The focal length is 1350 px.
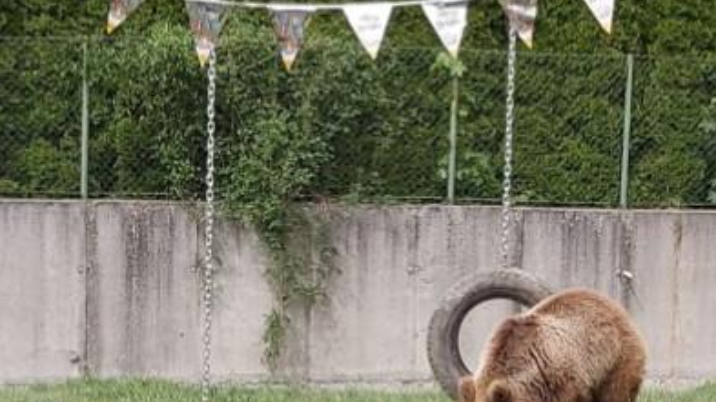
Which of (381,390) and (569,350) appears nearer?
(569,350)

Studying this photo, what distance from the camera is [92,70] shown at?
38.5ft

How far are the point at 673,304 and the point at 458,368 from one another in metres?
3.49

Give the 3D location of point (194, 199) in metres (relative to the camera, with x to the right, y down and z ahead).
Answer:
(-1.42, -0.01, 11.80)

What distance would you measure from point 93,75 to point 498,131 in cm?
364

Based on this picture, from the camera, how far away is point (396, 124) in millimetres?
12099

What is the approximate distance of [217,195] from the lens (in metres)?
11.7

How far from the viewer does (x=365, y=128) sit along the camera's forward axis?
1202 centimetres

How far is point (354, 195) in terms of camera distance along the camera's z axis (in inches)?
464

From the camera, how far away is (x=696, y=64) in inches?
493

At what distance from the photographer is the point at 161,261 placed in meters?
11.5

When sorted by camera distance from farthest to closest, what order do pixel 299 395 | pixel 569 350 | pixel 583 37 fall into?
pixel 583 37 > pixel 299 395 > pixel 569 350

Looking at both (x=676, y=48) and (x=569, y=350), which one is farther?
(x=676, y=48)

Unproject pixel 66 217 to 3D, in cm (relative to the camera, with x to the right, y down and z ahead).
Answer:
(-243, 14, 1137)

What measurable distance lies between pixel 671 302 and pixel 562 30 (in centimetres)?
281

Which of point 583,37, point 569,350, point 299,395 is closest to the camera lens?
point 569,350

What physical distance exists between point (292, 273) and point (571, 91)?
3074 mm

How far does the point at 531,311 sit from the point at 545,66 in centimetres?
450

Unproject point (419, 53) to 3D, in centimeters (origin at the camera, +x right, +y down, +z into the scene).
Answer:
(56, -132, 1218)

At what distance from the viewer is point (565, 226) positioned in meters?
11.8

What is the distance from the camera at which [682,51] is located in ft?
42.4

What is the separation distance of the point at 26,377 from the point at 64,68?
105 inches

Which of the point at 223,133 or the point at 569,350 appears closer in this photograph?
the point at 569,350
